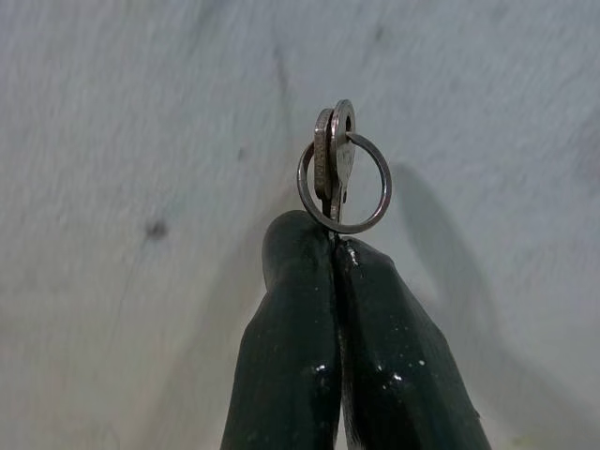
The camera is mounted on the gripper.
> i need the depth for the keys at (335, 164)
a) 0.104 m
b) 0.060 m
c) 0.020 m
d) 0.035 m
a) 0.104 m
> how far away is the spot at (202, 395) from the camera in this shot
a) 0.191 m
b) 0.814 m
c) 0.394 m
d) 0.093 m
a) 0.191 m
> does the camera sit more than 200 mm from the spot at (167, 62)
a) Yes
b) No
b) No
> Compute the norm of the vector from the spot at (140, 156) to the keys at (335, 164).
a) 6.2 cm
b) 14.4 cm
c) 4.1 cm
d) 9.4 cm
a) 6.2 cm
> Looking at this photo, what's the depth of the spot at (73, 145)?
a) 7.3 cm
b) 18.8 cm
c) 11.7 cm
c) 11.7 cm
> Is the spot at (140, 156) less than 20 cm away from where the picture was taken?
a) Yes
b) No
a) Yes
